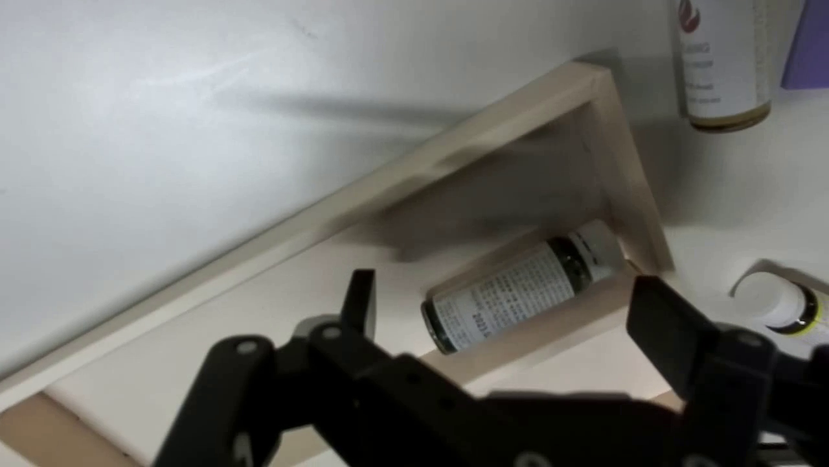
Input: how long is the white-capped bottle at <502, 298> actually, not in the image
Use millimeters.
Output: About 80 millimeters.
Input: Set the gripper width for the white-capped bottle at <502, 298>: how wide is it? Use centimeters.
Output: About 2.3 centimeters.
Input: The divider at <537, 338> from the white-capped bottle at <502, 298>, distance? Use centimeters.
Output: About 2.8 centimeters.
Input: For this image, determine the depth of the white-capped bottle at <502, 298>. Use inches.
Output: About 7.1 inches.
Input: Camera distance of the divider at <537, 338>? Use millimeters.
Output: About 194 millimeters.
